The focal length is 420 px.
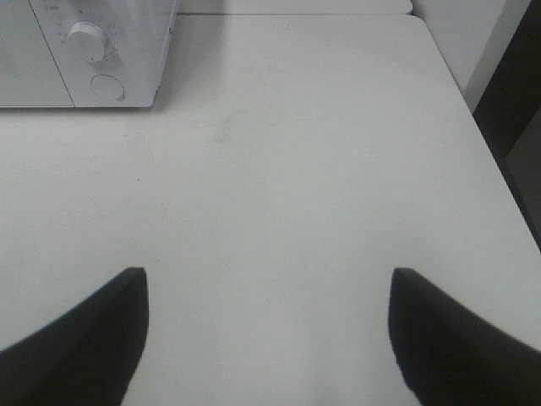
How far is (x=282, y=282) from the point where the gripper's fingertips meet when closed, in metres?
0.262

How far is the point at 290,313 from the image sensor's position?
0.358 meters

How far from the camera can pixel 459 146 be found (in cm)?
49.3

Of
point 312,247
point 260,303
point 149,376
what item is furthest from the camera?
point 312,247

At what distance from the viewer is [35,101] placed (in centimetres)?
50.0

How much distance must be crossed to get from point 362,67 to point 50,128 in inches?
16.26

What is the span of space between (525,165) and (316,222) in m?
1.102

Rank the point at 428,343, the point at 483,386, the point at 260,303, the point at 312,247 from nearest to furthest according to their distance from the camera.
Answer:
the point at 483,386, the point at 428,343, the point at 260,303, the point at 312,247

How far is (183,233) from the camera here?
411 millimetres

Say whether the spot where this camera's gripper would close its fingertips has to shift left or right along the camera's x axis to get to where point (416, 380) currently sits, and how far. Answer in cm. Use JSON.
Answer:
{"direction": "right", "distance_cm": 3.5}

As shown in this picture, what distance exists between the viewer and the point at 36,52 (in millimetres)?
450

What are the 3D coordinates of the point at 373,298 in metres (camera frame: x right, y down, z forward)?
(0.089, 0.096, 0.368)

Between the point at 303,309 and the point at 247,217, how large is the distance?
0.357 feet

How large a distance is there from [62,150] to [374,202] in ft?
1.154

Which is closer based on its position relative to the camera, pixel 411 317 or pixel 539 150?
pixel 411 317

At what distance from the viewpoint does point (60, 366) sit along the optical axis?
0.070 metres

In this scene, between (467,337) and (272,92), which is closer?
(467,337)

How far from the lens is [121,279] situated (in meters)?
0.106

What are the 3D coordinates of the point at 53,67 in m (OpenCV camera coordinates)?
(-0.236, -0.130, 0.464)

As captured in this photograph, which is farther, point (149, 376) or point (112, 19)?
point (112, 19)

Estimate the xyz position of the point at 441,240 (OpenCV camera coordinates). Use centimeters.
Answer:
(16.4, 5.2, 40.8)

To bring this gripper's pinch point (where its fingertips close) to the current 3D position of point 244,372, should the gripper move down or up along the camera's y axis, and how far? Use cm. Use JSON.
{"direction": "down", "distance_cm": 11.2}

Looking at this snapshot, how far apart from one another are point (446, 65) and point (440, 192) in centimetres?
24.3

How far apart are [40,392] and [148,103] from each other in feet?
1.556

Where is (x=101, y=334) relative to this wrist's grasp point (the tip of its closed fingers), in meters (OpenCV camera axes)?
(-0.035, -0.001, -0.034)

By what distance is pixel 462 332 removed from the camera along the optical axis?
8.5 centimetres

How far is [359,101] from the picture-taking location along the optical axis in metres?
0.546
